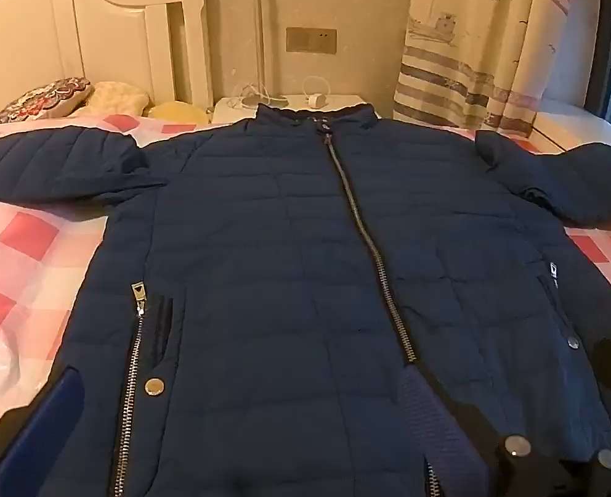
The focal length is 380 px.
> The dark blue quilted zip-up jacket at 292,323 or point 228,455: which one is nearer the camera?
[A] point 228,455
[B] the dark blue quilted zip-up jacket at 292,323
A
> Point 231,356 or point 499,156: which one is nearer the camera?
[A] point 499,156
[B] point 231,356
B
> Point 403,349 or point 149,15: which one is nearer the camera?
[A] point 149,15
[B] point 403,349
B
> Point 265,160 or point 373,423: which one is nearer the camera?
[A] point 265,160
[B] point 373,423
B
> Please give distance of point 265,160 from the dark blue quilted zip-up jacket at 292,323.
[A] 0.444m
[B] 0.692m
[C] 0.284m
C
